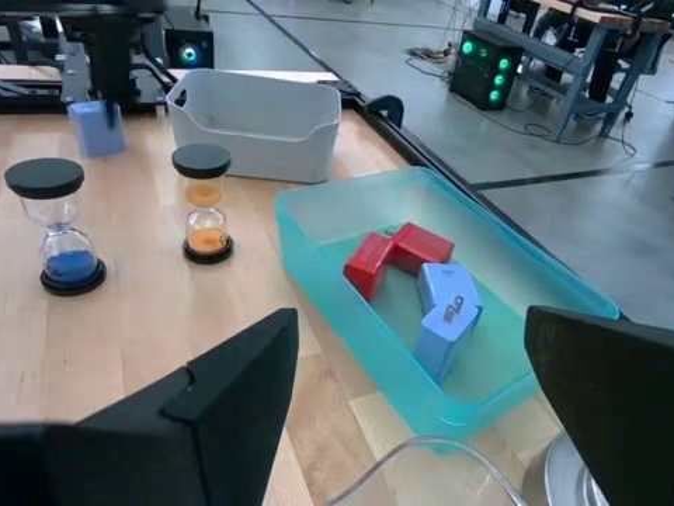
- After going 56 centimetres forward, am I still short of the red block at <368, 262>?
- No
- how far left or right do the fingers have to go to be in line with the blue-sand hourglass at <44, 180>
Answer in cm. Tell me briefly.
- About 23.9 centimetres to the left, I think.
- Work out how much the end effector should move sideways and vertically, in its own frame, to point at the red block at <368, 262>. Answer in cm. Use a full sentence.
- Move the gripper 1.6 centimetres to the left and 8.8 centimetres down.
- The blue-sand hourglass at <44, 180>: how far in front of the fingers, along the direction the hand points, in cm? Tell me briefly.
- About 21.3 centimetres, forward only.
